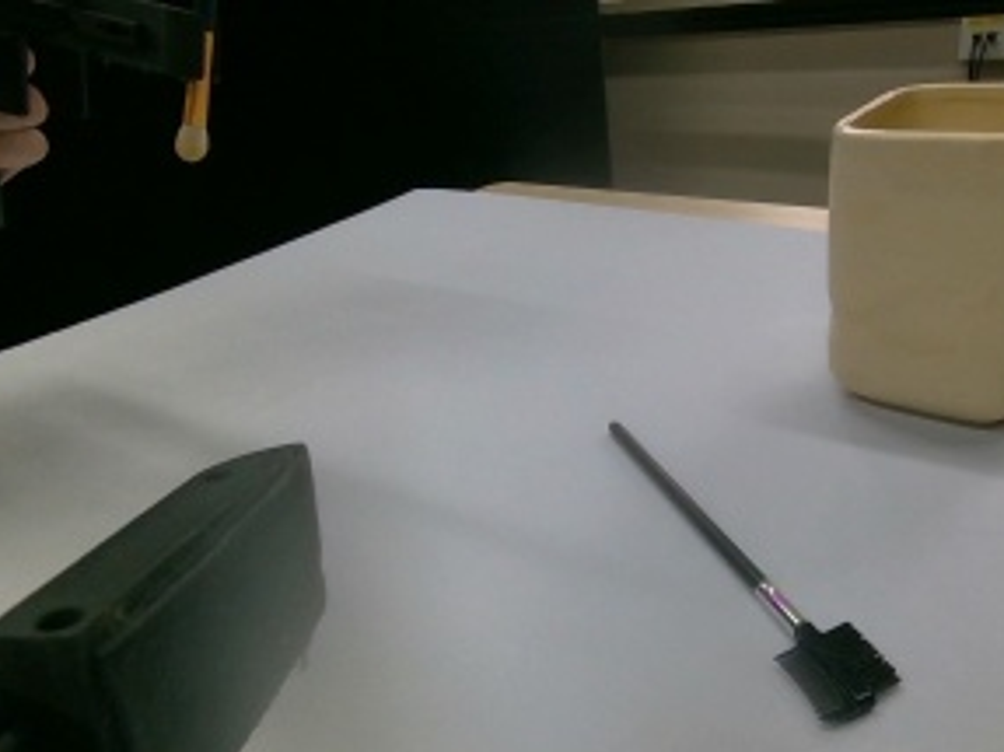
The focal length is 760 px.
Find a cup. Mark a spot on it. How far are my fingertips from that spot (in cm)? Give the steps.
Where the fingertips would meet: at (677, 475), depth ≈ 11.2 cm
Cup: at (956, 246), depth ≈ 25.2 cm
Ahead = object depth − fingertip depth = 25.2 − 11.2 = 14.0 cm
Right of the fingertips ≈ 10.5 cm
Down from the fingertips ≈ -6.6 cm
Straight-line distance = √(ahead² + right² + down²) = √(14.0² + 10.5² + (-6.6)²) = 18.7 cm
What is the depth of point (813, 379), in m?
0.336
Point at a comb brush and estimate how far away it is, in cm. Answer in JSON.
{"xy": [743, 575], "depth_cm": 24.1}
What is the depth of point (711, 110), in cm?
164.2
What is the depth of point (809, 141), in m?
1.551
